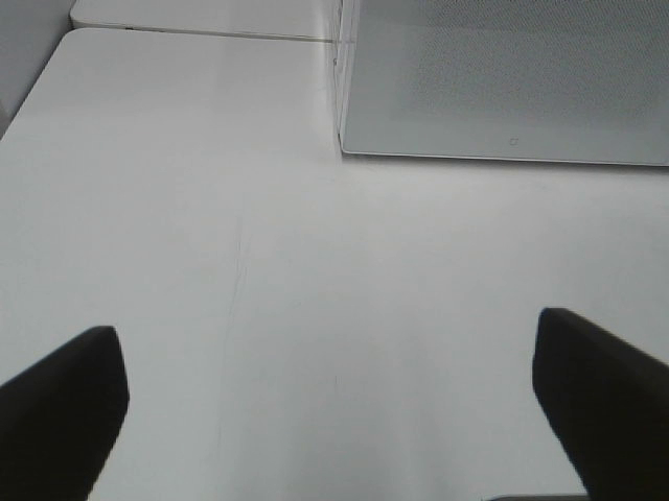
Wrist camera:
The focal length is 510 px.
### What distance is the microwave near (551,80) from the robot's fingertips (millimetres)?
445 millimeters

